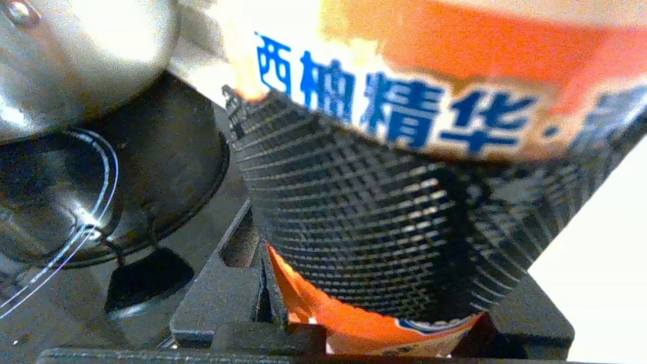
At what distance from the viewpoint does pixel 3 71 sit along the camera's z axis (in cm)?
20.1

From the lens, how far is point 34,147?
0.730 feet

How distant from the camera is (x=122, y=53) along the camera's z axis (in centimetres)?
24.4

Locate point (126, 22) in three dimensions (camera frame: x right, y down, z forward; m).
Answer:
(-0.145, -0.120, 0.238)

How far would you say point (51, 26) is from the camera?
0.663 ft

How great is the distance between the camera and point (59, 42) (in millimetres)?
209

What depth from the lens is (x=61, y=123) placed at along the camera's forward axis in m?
0.240

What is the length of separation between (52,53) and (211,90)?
0.338 feet

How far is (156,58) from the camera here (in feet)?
0.893

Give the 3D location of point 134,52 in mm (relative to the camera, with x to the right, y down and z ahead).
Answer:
(-148, -104, 252)

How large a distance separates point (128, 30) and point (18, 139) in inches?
4.36

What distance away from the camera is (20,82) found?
21.0 cm

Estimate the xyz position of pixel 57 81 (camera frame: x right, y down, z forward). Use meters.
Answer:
(-0.182, -0.071, 0.221)

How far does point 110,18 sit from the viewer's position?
0.744 feet
